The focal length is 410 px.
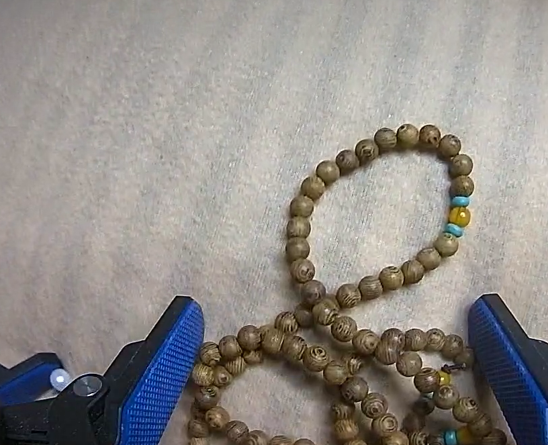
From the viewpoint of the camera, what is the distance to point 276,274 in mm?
119

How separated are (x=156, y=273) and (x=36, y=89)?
10.8cm

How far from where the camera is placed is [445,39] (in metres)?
0.120

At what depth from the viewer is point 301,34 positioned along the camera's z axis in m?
0.132

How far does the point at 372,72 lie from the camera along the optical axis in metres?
0.123

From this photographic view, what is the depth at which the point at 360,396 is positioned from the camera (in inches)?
4.04

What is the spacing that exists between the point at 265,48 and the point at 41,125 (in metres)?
0.101

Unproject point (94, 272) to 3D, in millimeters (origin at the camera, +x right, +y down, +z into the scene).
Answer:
(-63, 18, 134)

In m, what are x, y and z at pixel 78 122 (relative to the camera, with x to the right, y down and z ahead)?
(-0.079, -0.037, 0.148)

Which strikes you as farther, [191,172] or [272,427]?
[191,172]

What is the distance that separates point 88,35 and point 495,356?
0.629ft

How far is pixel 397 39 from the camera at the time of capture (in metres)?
0.124

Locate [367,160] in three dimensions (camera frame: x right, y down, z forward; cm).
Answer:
(2.7, -1.8, 11.6)

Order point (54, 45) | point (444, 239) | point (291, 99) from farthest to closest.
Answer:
point (54, 45) > point (291, 99) > point (444, 239)

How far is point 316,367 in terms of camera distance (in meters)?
0.104

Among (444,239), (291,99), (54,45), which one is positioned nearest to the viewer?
(444,239)

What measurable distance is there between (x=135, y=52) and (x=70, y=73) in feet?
0.113

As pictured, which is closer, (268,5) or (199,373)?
(199,373)

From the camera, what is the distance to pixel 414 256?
0.111 meters

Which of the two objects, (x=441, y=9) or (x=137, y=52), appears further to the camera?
(x=137, y=52)

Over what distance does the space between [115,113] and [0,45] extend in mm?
112

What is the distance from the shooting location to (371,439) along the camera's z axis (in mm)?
102
